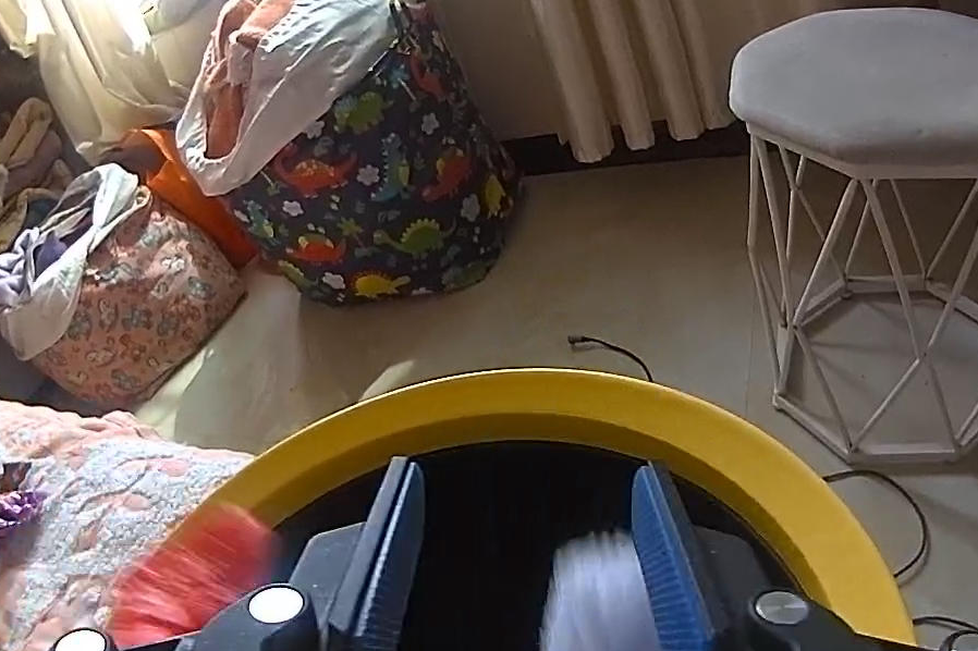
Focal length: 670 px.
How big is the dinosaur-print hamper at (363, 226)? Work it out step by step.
True size ≈ 49.3 cm
Endpoints: (305, 294), (472, 102)
Apparent size = √((472 − 305)² + (294 − 102)²) = 254 px
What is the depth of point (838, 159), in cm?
48.1
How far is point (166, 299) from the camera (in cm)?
131.8
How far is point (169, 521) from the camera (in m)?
0.285
